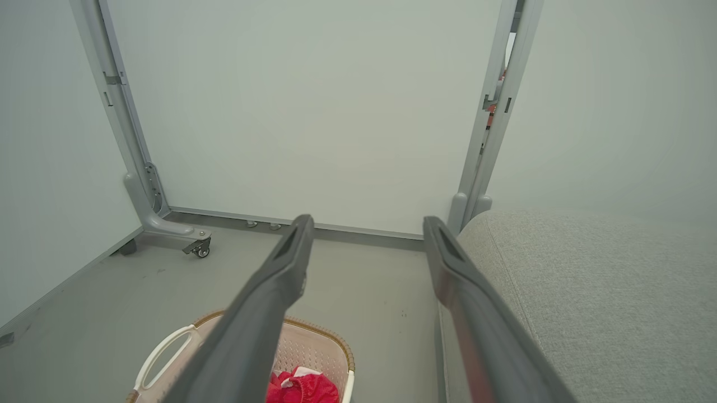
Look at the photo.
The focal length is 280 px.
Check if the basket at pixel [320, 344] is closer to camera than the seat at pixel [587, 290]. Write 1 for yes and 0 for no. 0
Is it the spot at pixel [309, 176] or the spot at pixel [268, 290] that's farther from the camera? The spot at pixel [309, 176].
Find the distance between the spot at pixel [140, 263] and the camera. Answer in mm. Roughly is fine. 802 mm.
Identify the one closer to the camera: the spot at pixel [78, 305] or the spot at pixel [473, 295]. The spot at pixel [473, 295].
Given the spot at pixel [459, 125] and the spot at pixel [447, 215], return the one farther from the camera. The spot at pixel [447, 215].
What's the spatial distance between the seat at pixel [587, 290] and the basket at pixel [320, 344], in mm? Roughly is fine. 399 mm.
